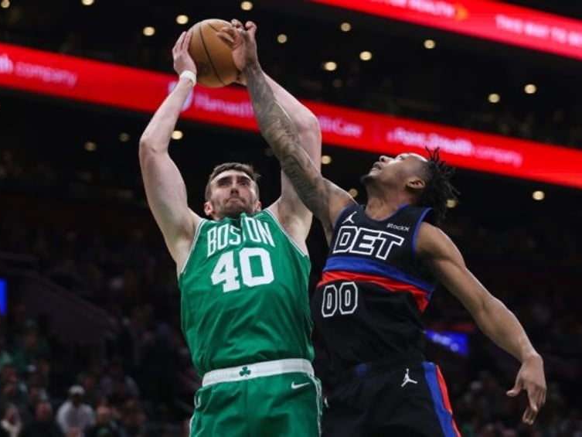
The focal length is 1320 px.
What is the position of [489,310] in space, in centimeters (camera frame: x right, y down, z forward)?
(87, 40, 574)

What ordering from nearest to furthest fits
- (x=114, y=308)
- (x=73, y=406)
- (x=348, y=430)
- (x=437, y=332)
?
(x=348, y=430) → (x=73, y=406) → (x=114, y=308) → (x=437, y=332)

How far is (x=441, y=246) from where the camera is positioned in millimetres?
5849

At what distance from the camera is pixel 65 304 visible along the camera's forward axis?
19455mm

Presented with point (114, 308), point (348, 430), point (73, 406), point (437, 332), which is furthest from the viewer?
point (437, 332)

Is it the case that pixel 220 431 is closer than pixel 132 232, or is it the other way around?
pixel 220 431

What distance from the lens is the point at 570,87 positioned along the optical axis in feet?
105

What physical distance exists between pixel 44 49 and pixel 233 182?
1570 cm

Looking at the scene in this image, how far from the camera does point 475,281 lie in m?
5.77

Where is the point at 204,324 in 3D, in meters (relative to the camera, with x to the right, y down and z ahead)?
(-0.41, 0.50, 6.23)

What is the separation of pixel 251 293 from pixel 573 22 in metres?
21.2

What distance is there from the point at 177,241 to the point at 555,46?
2042 centimetres

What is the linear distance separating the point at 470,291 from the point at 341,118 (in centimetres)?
1839

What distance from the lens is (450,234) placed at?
29.7 metres

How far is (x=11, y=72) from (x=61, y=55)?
100cm

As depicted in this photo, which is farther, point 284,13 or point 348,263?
point 284,13

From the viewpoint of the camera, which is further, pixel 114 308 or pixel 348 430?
pixel 114 308

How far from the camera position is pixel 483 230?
106 ft

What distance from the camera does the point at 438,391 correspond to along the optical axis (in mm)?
5744

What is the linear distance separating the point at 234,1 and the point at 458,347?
24.3 feet

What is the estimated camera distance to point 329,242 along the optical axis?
6295mm

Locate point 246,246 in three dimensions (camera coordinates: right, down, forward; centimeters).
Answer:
(-22, 13, 635)

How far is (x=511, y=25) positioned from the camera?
990 inches
